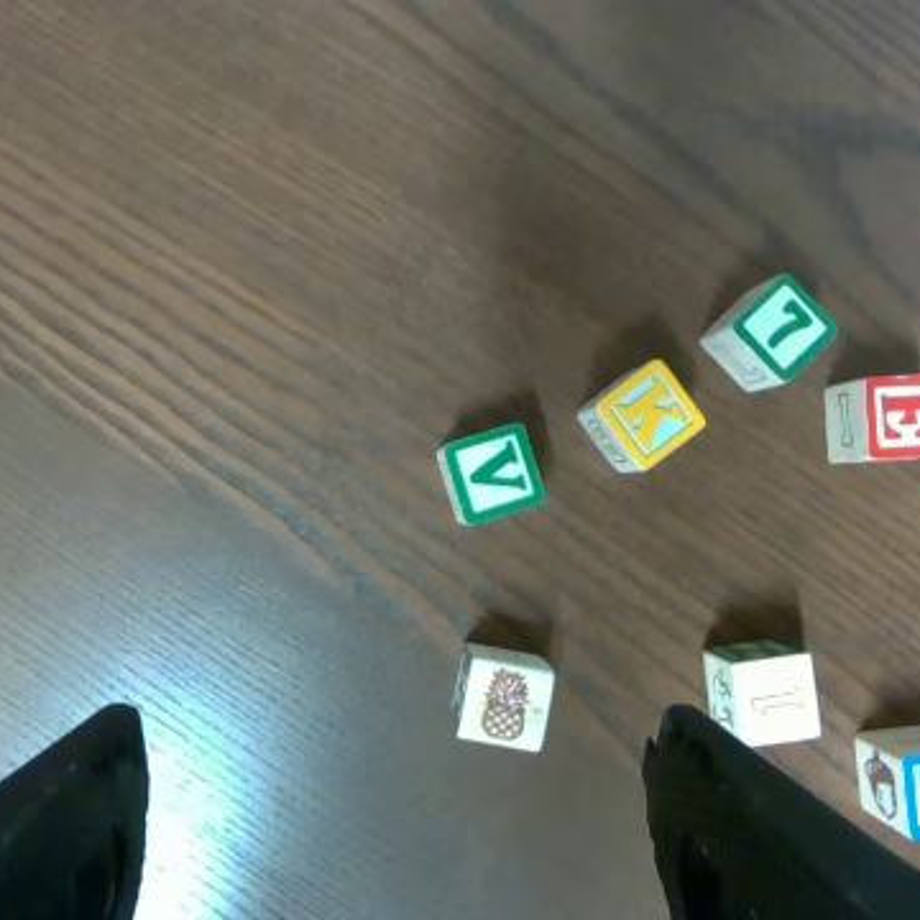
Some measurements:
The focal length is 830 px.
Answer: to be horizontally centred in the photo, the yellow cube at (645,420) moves left.
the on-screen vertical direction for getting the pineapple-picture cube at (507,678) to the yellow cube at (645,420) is up
